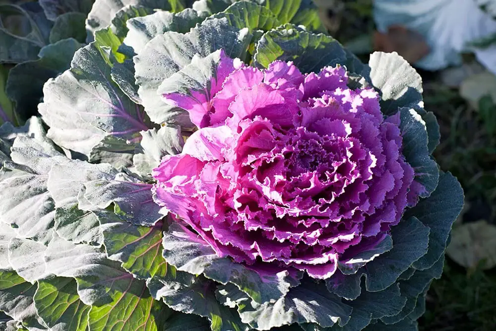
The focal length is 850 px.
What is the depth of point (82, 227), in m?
0.56
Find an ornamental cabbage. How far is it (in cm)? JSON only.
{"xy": [287, 166], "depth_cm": 55.4}
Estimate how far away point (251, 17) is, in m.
0.64
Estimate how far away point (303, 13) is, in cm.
70.0
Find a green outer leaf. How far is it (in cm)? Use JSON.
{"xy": [222, 267], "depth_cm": 54.0}
